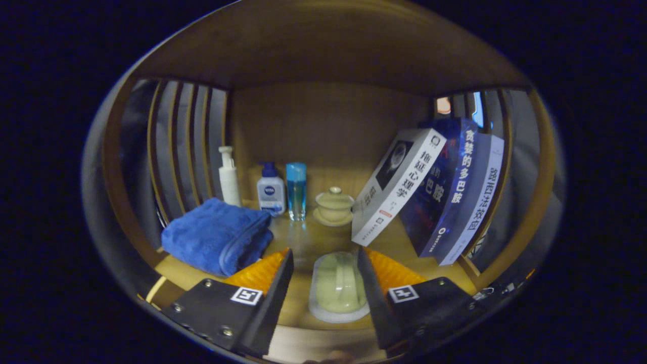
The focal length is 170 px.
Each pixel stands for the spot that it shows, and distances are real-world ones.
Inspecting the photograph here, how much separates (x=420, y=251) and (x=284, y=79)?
1.661 feet

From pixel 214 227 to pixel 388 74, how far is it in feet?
1.481

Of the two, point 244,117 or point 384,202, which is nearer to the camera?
point 384,202

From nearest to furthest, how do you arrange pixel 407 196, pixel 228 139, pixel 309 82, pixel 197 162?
pixel 407 196 → pixel 197 162 → pixel 309 82 → pixel 228 139

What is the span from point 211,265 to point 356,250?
23.2 cm

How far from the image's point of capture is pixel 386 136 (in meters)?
0.369

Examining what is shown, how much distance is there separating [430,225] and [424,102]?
35.8 cm

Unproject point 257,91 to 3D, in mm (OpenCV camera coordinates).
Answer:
(-180, -285, 324)

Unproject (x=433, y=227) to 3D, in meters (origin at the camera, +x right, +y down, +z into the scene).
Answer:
(0.167, 0.071, 0.217)

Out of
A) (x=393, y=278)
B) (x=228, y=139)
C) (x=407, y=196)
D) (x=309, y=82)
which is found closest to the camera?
(x=393, y=278)

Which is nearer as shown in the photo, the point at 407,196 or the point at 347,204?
the point at 407,196

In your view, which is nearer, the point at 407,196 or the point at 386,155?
the point at 407,196

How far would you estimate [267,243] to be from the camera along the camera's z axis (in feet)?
0.872

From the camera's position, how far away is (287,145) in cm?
38.2

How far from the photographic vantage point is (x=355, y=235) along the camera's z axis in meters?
0.273

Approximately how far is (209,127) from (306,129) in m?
0.235

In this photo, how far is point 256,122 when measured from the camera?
357 mm

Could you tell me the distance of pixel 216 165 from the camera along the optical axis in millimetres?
342

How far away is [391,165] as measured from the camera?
0.297 meters

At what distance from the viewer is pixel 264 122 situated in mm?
358

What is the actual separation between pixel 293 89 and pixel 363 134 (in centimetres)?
21.4

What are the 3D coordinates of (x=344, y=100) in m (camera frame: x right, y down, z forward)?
(0.041, -0.238, 0.338)

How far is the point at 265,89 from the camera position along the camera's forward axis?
0.323 metres
